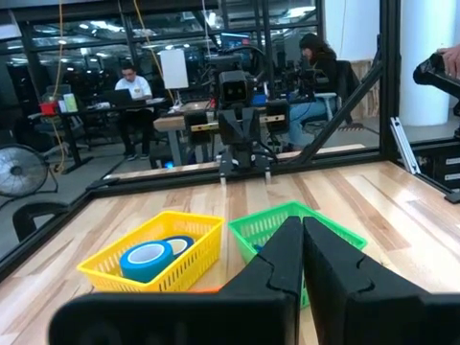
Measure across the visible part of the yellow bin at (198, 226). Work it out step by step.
Real size ≈ 14.7 cm
Edge pixels: (100, 252), (219, 252)
Size in pixels = 219 − 100 = 119 px
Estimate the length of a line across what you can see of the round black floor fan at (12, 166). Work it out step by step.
Real size ≈ 54.0 cm
Edge pixels: (6, 146), (22, 197)
Size in pixels = √((22 − 6)² + (197 − 146)²) = 53 px
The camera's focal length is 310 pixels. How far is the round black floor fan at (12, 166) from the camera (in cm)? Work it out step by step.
Depth = focal length × real size / size in pixels = 310 × 54.0 / 53 = 315.8 cm
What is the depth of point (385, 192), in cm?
60.3
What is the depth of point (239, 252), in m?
0.452
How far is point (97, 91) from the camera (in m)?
3.962
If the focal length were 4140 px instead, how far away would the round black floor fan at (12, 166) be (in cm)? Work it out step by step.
Depth = focal length × real size / size in pixels = 4140 × 54.0 / 53 = 4218.1 cm
